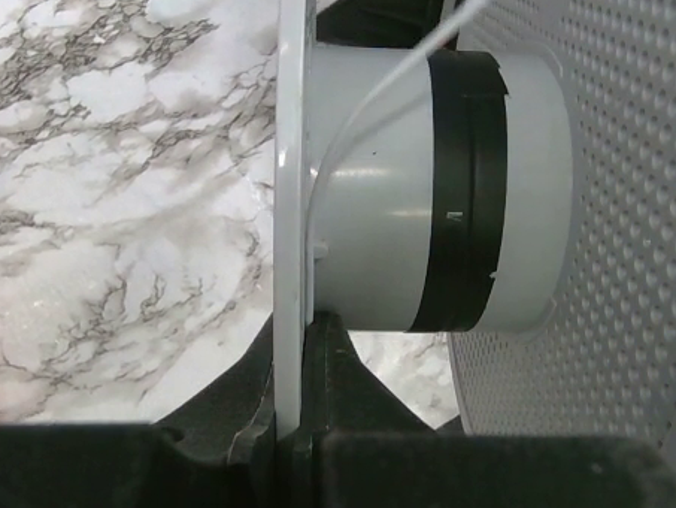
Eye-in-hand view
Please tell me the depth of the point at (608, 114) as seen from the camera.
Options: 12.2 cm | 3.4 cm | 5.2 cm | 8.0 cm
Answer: 12.2 cm
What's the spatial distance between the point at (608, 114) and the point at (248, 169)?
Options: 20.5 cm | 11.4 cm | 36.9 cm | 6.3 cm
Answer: 36.9 cm
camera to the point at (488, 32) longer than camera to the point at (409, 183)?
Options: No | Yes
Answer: Yes
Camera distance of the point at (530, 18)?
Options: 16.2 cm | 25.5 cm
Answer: 16.2 cm
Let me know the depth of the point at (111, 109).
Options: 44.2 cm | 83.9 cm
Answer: 44.2 cm
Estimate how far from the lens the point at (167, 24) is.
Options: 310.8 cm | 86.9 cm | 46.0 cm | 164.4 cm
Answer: 46.0 cm
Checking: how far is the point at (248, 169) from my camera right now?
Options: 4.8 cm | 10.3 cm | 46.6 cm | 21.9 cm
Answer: 46.6 cm
